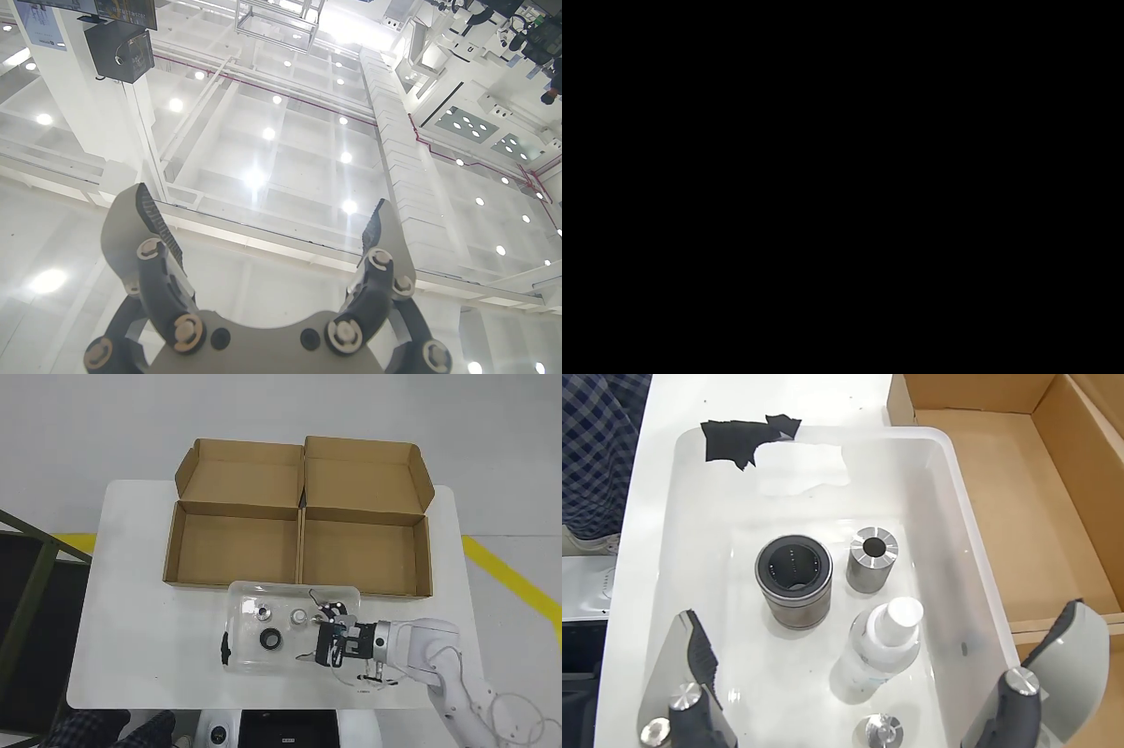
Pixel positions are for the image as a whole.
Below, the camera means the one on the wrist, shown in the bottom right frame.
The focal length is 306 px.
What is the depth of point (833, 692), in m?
0.241
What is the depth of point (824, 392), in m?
0.381
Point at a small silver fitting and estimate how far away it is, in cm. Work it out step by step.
Position in the image: (884, 732)
Opposite edges: (864, 733), (903, 733)
Apparent size = 903 - 864 = 39 px
Physical size ≈ 2.5 cm
Distance = focal length × physical size / apparent size = 306 × 2.5 / 39 = 19.6 cm
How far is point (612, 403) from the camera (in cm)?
38.7
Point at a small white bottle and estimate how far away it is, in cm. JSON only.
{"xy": [879, 652], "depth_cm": 14.7}
